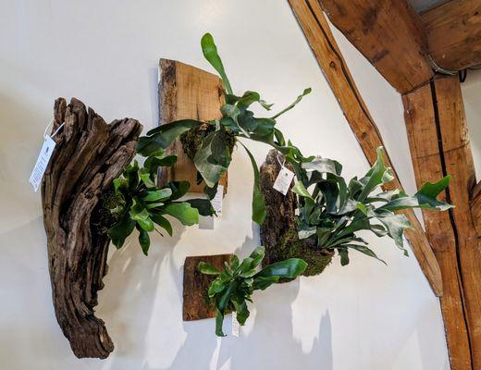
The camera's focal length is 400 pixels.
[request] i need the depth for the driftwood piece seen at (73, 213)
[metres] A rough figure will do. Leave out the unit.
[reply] 0.77
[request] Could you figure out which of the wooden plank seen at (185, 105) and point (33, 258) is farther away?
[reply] wooden plank seen at (185, 105)
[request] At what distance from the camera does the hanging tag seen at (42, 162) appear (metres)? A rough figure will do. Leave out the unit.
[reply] 0.74
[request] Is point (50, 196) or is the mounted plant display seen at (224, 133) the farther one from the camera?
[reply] mounted plant display seen at (224, 133)
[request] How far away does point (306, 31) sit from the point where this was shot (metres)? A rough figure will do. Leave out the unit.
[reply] 1.39
